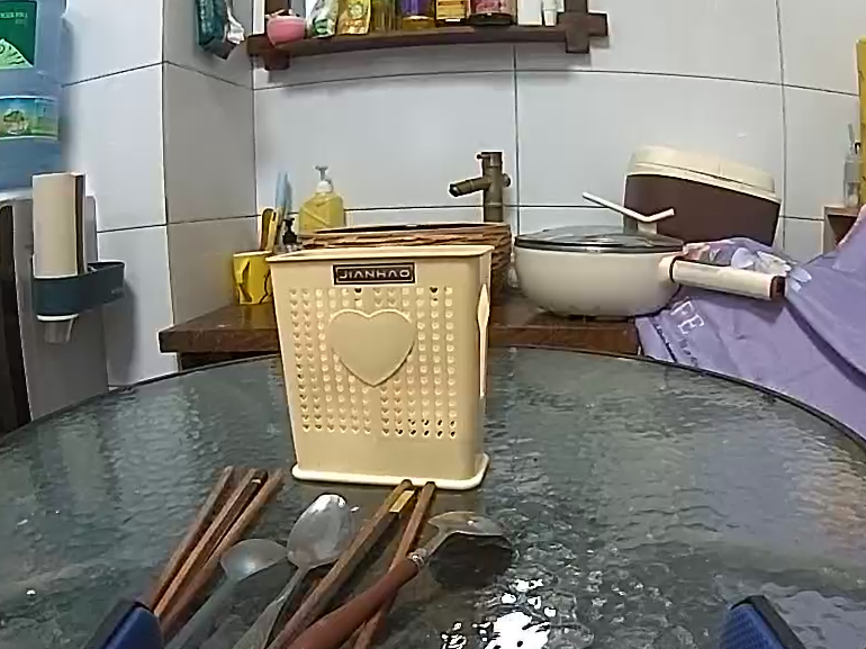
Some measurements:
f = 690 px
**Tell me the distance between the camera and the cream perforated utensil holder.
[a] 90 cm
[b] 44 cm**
[b] 44 cm

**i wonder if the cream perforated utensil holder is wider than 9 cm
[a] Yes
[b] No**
[a] Yes

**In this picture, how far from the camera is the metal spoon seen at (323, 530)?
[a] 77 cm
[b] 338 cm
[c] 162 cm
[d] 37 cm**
[d] 37 cm

